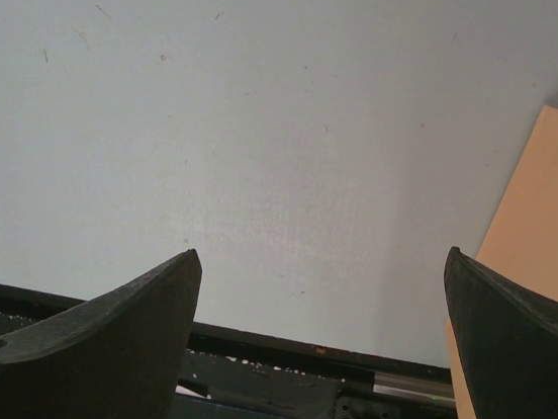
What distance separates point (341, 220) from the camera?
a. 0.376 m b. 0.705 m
a. 0.376 m
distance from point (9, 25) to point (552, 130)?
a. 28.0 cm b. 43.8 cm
b. 43.8 cm
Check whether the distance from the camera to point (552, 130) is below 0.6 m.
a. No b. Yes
b. Yes
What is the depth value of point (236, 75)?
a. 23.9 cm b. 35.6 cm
b. 35.6 cm
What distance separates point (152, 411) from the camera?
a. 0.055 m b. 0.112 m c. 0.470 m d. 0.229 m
b. 0.112 m
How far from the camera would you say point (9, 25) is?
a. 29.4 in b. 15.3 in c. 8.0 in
b. 15.3 in
